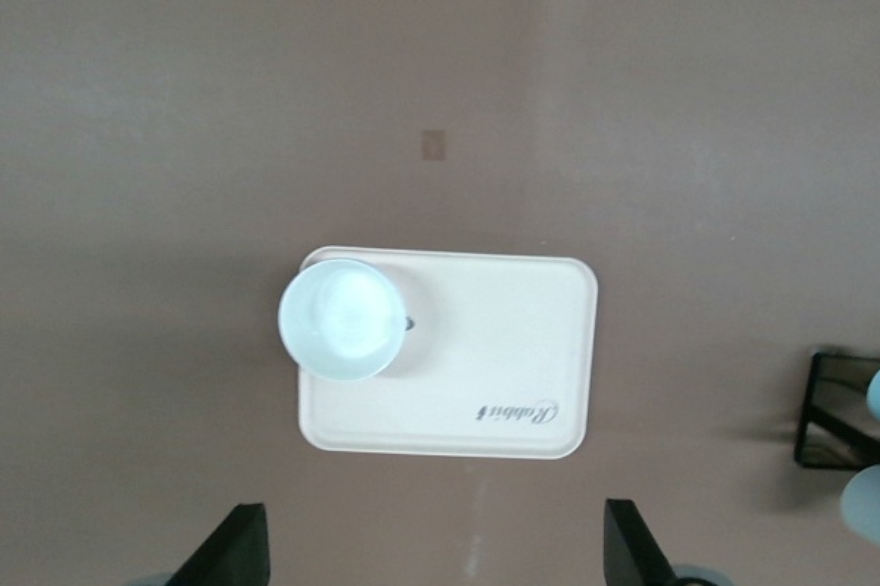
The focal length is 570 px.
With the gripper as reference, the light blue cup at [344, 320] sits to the left.
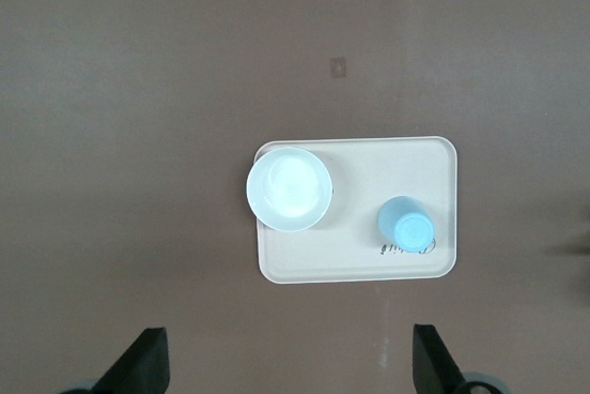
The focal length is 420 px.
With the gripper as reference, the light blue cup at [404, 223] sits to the right.
